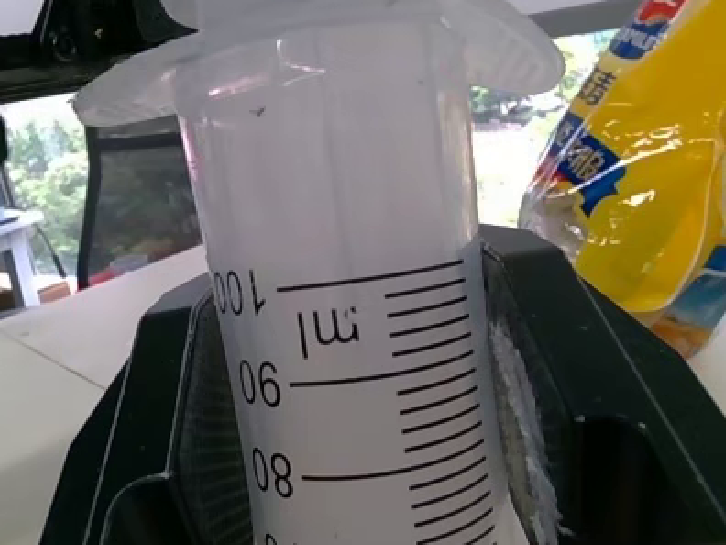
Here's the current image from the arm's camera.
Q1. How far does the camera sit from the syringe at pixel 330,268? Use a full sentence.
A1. The distance between the lens and the syringe at pixel 330,268 is 7.9 cm.

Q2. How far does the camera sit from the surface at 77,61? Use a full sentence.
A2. The distance between the lens and the surface at 77,61 is 13.1 cm.

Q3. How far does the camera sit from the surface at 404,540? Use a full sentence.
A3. The distance between the lens and the surface at 404,540 is 8.5 cm.

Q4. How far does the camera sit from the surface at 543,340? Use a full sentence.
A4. The distance between the lens and the surface at 543,340 is 7.3 cm.

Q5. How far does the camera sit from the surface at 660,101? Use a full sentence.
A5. The distance between the lens and the surface at 660,101 is 27.8 cm.

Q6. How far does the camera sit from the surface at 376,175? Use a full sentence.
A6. The distance between the lens and the surface at 376,175 is 7.9 cm.

